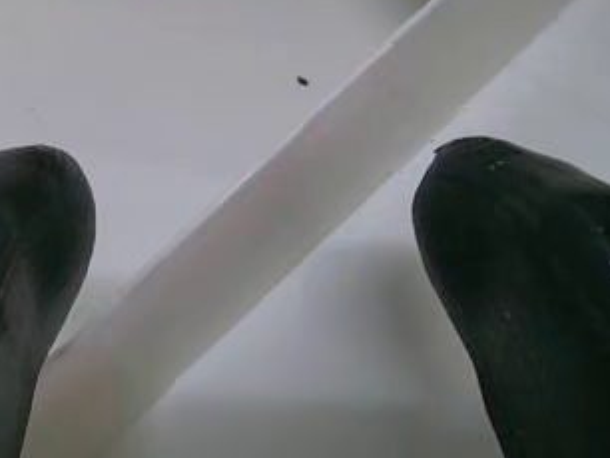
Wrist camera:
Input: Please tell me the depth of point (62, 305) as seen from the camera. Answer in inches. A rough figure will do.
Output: around 3in
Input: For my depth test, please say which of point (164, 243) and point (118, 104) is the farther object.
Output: point (118, 104)
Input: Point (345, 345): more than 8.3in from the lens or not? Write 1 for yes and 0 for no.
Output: 0
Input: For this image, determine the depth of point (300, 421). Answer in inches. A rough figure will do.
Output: around 5in
